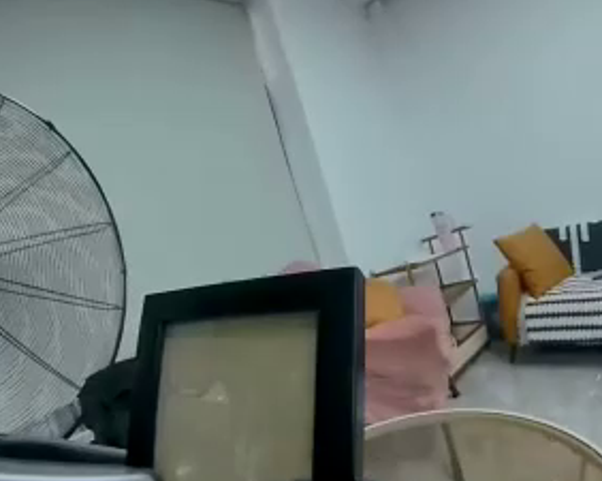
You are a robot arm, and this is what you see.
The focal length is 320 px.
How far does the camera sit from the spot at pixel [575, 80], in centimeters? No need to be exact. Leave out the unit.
147
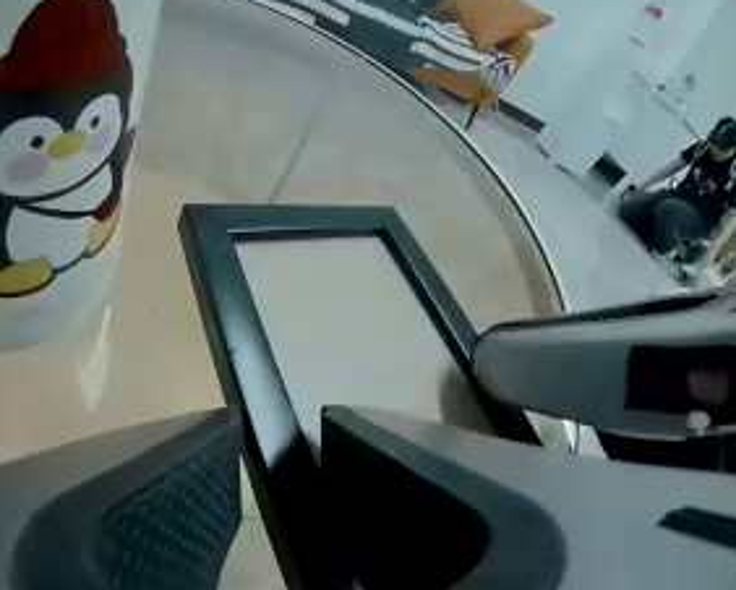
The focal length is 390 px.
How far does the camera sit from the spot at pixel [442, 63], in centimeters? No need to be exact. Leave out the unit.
148
